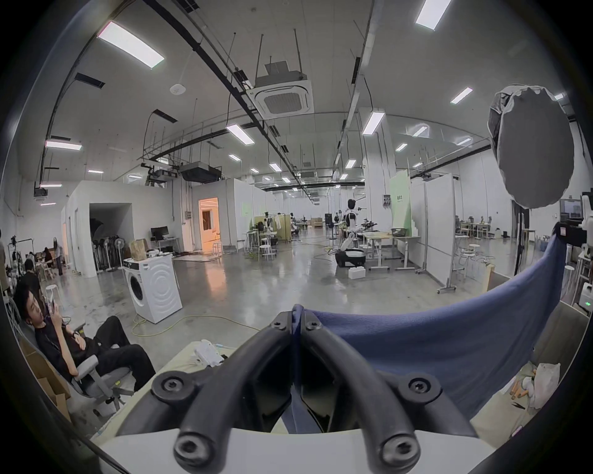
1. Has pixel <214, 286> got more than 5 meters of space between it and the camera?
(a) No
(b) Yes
a
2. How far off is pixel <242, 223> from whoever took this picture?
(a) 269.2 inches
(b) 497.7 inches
a
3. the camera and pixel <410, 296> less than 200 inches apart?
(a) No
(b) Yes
b
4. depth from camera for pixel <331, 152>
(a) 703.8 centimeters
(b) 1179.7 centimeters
a
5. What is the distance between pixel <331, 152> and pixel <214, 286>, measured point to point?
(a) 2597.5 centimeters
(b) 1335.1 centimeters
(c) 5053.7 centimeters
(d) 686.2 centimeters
d
